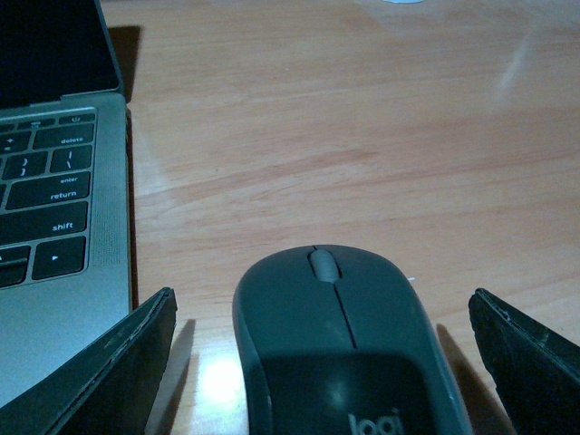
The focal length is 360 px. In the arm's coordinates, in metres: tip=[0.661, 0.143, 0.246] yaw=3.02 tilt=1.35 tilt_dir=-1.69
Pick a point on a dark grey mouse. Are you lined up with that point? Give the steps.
Dark grey mouse: pixel (340, 349)
Where the gripper would land if lowered vertically: (318, 302)
Error right in the image ≈ 0.005 m
Error up in the image ≈ -0.016 m
Image right, in the arm's axes = (cos(yaw), sin(yaw)) = (cos(3.02), sin(3.02)) = (-0.993, 0.121)
Image up, in the arm's axes = (-sin(yaw), cos(yaw)) = (-0.121, -0.993)
Move = error right * image right + error up * image up = 0.005 * (-0.993, 0.121) + (-0.016) * (-0.121, -0.993) = (-0.003, 0.016) m
New position = tip + move = (0.661, 0.143) + (-0.003, 0.016) = (0.658, 0.159) m
Distance to move = sqrt((-0.003)^2 + 0.016^2) = 0.016 m
Lined up (within 0.02 m)? 0.016 < 0.02, so yes
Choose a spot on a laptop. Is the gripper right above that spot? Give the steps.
Laptop: pixel (44, 226)
Where the gripper would land if lowered vertically: (318, 302)
Error right in the image ≈ -0.106 m
Error up in the image ≈ 0.045 m
Image right, in the arm's axes = (cos(yaw), sin(yaw)) = (cos(3.02), sin(3.02)) = (-0.993, 0.121)
Image up, in the arm's axes = (-sin(yaw), cos(yaw)) = (-0.121, -0.993)
Move = error right * image right + error up * image up = -0.106 * (-0.993, 0.121) + 0.045 * (-0.121, -0.993) = (0.100, -0.058) m
New position = tip + move = (0.661, 0.143) + (0.100, -0.058) = (0.761, 0.085) m
Distance to move = sqrt(0.100^2 + (-0.058)^2) = 0.116 m
Lined up (within 0.02 m)? 0.116 >= 0.02, so no
